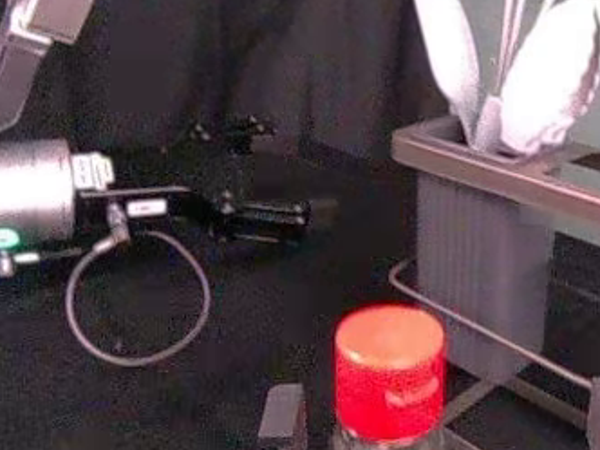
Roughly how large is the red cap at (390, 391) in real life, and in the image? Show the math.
Real span ≈ 3.5 cm
Edge pixels: (390, 306), (390, 440)
Span in pixels = 440 - 306 = 134 px
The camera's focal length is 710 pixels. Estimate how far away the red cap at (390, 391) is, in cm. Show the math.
Depth = focal length * real span / span in pixels = 710 * 3.5 / 134 = 18.5 cm
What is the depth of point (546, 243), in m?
0.351
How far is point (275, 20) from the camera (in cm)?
96.1
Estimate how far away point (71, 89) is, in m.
0.813
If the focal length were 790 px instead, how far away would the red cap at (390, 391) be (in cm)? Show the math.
Depth = focal length * real span / span in pixels = 790 * 3.5 / 134 = 20.6 cm
